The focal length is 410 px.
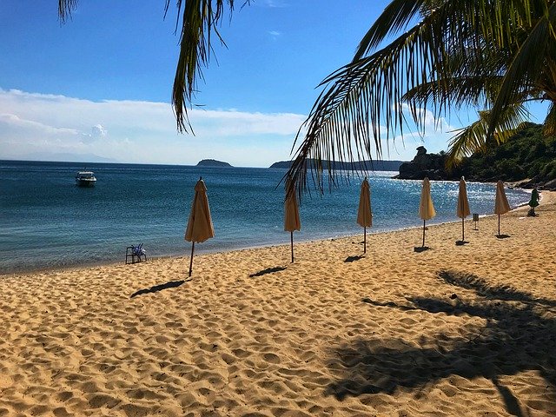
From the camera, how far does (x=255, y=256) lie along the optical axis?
13570 mm

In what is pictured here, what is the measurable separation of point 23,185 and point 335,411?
71.4 metres

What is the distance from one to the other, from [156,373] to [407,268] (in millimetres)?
6710

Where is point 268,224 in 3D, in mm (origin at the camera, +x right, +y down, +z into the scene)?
(-668, 1075, 27391)

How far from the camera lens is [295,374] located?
400cm

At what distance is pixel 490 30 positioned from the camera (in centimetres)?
244

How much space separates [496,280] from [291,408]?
5.89 metres

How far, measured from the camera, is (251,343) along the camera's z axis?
4895mm

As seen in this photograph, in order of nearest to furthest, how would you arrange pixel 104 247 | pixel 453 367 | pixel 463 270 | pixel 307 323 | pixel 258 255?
1. pixel 453 367
2. pixel 307 323
3. pixel 463 270
4. pixel 258 255
5. pixel 104 247

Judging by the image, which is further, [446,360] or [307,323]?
[307,323]

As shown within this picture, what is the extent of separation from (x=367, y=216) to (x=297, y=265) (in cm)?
330

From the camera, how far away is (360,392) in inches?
141

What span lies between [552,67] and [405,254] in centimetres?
880

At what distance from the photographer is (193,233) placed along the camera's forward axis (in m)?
9.15

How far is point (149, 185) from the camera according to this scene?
7600cm

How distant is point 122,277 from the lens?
9.15 metres

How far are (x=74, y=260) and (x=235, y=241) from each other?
735cm

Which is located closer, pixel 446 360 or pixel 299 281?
pixel 446 360

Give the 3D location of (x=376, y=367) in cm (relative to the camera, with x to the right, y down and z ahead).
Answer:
(98, 158, 408)

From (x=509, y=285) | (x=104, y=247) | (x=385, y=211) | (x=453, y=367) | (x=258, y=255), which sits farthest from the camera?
(x=385, y=211)

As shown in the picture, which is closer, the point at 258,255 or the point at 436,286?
the point at 436,286

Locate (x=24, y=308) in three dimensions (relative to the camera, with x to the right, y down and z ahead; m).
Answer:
(-4.15, 1.64, 6.71)

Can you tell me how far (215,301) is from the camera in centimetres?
681
